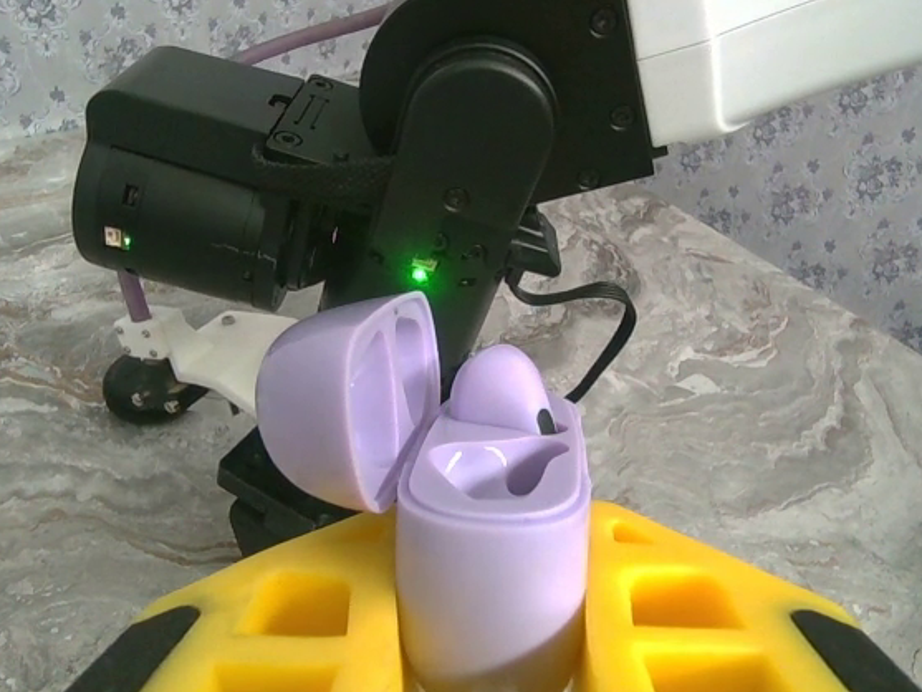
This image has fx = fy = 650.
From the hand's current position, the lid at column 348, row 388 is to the left.
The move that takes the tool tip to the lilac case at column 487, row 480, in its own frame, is 0.00 metres left, 0.02 metres up and 0.01 metres back.
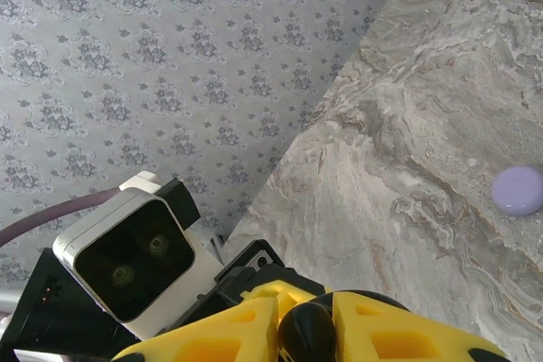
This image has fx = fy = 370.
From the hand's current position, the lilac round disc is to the right.
